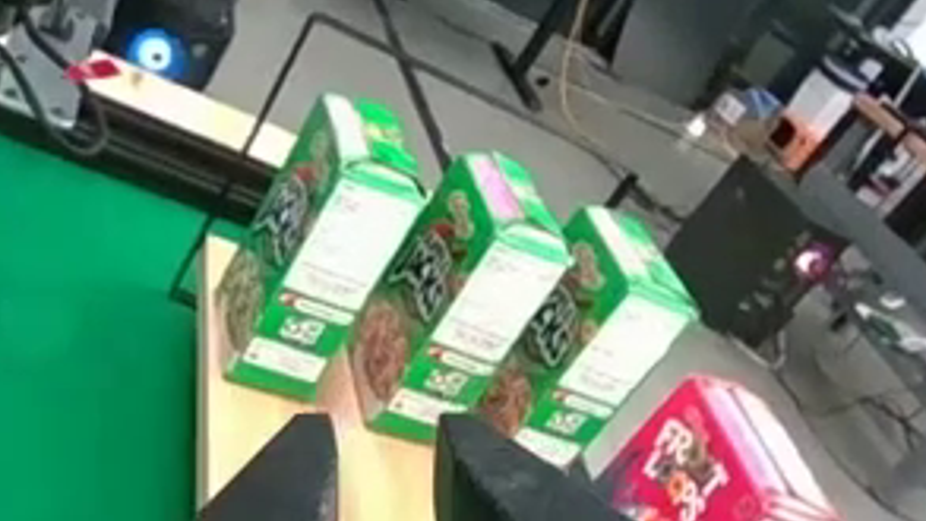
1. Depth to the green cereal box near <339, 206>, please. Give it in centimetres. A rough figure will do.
42 centimetres
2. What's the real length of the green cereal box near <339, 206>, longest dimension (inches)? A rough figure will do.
5 inches
